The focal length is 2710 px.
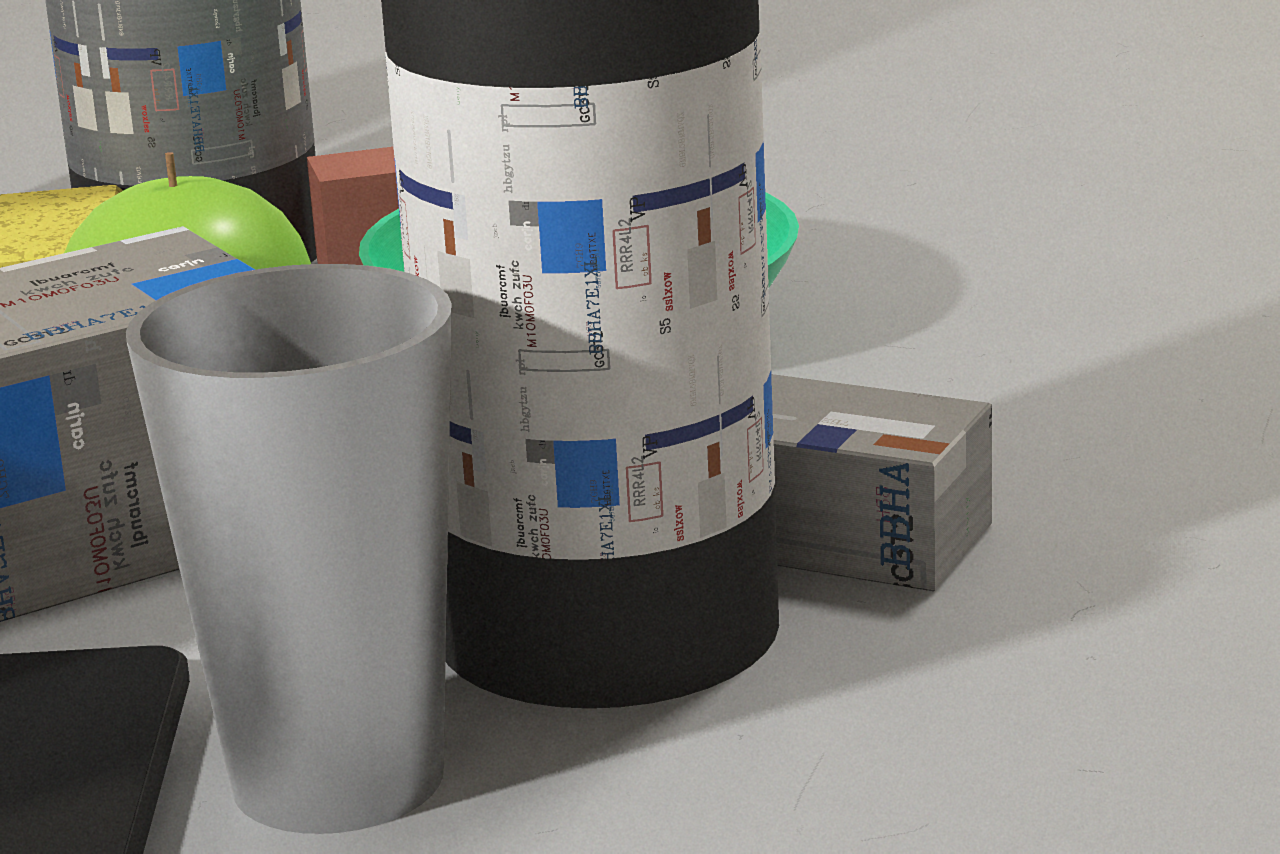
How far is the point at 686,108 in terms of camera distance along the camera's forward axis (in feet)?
1.994

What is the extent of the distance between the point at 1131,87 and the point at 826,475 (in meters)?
0.478

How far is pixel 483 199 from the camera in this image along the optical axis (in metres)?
0.613

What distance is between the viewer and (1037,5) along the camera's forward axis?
1.266 meters

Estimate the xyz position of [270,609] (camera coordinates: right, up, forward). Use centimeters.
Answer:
(-7.9, -3.9, 58.2)

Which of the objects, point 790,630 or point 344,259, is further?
point 344,259

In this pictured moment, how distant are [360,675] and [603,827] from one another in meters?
0.065

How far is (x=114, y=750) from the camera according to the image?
633 mm

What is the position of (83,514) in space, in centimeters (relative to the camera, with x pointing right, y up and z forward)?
(-14.8, -2.3, 72.0)

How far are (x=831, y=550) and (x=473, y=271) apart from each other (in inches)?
5.73

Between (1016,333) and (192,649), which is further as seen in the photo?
(1016,333)

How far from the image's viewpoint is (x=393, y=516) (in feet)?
1.905

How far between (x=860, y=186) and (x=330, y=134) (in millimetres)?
236

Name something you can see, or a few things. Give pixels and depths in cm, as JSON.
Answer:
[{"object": "cup", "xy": [310, 527], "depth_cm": 57.3}]

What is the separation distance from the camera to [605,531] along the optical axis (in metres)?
0.639

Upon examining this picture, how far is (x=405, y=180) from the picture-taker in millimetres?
633

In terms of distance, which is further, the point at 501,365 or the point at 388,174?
the point at 388,174

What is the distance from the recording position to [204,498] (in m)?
0.575
